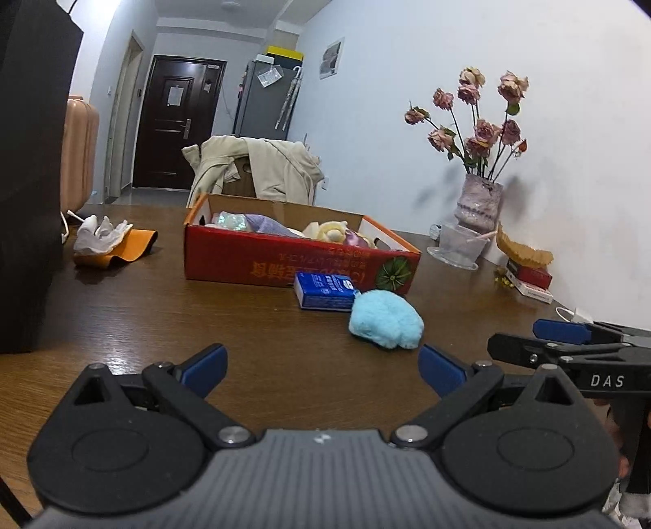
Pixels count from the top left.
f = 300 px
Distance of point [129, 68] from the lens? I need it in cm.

About 263.4 centimeters.

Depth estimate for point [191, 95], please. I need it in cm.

About 370.6 centimeters.

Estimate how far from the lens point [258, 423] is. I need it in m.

About 0.194 meters.

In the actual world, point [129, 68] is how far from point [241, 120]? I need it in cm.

About 198.5 centimeters.

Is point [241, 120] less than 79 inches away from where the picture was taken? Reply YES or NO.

NO.

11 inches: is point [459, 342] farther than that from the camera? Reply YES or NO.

YES.

